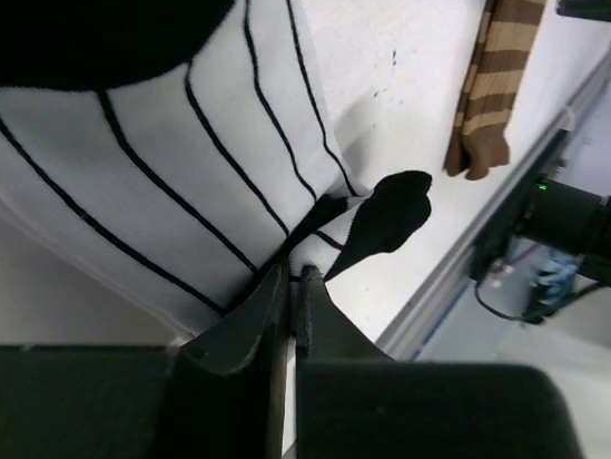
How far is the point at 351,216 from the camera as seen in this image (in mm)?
143

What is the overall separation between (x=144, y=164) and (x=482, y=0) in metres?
0.186

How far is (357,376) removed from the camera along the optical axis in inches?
1.27

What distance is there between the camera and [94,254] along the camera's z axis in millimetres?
100

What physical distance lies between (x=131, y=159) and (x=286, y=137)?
0.150 ft

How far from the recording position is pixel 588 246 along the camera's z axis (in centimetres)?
37.3

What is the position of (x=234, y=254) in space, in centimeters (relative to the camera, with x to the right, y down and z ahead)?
(-2.1, 0.7, 13.0)

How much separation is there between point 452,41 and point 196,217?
0.152 meters

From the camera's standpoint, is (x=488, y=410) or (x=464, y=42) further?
(x=464, y=42)

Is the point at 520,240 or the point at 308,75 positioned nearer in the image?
the point at 308,75

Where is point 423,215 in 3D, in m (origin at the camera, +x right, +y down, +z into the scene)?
(0.042, -0.005, 0.154)

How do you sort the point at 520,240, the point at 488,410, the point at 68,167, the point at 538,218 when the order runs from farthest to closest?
the point at 520,240
the point at 538,218
the point at 68,167
the point at 488,410

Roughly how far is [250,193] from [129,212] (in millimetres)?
35

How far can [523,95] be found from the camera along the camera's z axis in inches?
12.37

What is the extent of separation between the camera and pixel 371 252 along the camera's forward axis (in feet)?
0.501

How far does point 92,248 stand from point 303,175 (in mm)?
64

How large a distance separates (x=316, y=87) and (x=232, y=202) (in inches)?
1.70

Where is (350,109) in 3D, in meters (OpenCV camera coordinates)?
(0.016, -0.044, 0.159)

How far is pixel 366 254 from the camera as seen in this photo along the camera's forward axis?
0.152 m

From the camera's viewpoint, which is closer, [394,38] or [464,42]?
[394,38]

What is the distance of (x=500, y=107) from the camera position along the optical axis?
10.04 inches

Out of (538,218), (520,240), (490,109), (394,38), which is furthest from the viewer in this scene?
(520,240)

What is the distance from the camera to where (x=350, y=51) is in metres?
0.146
